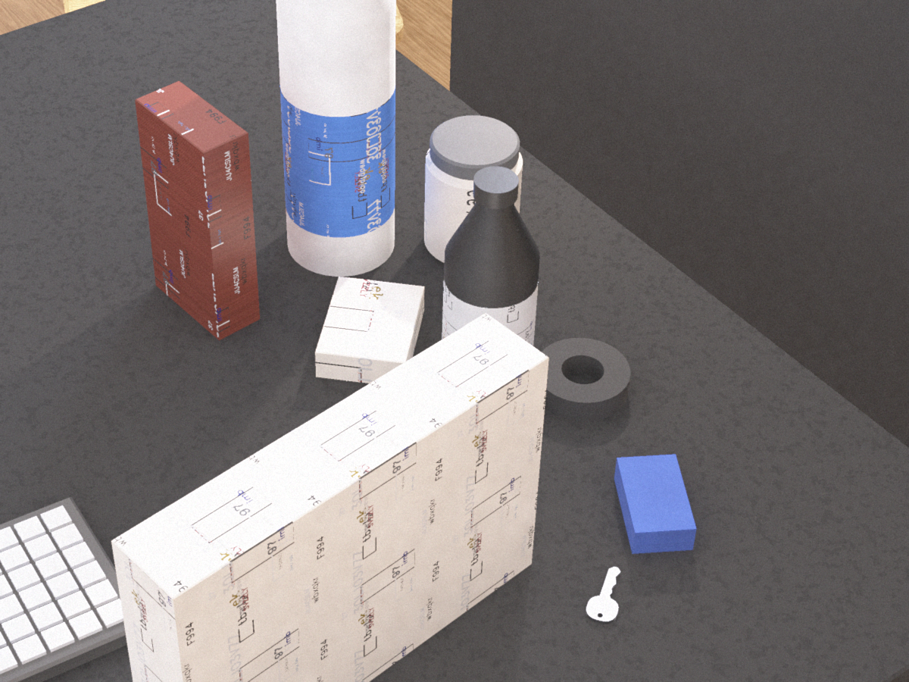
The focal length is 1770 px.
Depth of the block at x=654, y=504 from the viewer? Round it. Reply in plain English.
It's roughly 1.2 metres from the lens.
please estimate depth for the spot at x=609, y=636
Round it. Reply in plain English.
It's about 1.2 metres away.
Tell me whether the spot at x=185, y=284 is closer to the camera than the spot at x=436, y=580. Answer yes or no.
No.
